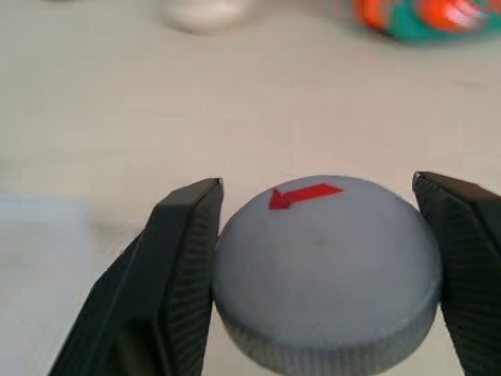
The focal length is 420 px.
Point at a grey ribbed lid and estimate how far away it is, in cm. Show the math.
Location: (327, 281)
Opposite edges: (216, 264), (439, 293)
Span in pixels = √((439 − 216)² + (293 − 264)²) = 225 px
True span ≈ 4.2 cm
Distance = focal length × true span ÷ span in pixels = 420 × 4.2 ÷ 225 = 7.8 cm
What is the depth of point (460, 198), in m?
0.08
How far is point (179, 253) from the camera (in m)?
0.07
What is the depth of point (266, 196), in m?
0.09
